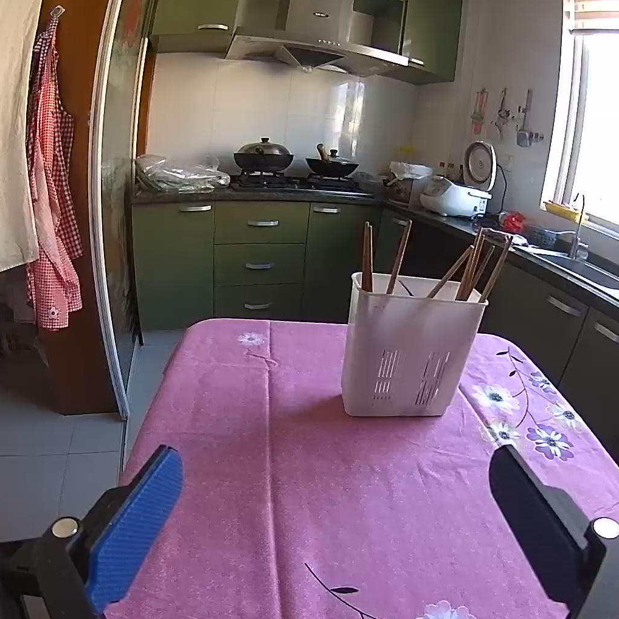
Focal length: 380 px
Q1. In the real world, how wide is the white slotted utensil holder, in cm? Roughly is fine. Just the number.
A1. 14

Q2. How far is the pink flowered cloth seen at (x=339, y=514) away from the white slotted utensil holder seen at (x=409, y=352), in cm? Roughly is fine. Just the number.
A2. 18

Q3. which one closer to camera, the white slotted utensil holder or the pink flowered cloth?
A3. pink flowered cloth

